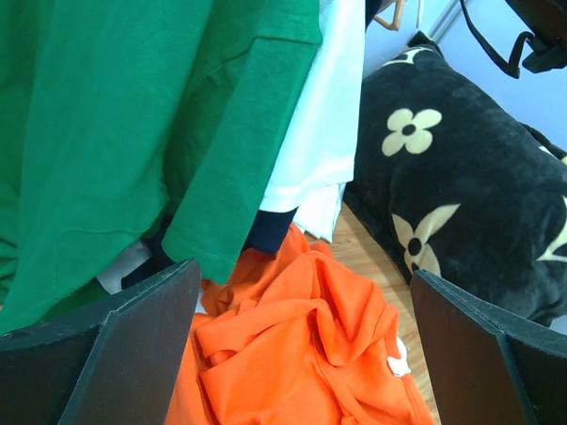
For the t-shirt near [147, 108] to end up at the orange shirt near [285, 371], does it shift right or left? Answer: right
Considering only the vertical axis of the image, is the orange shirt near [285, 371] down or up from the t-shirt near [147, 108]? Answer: down
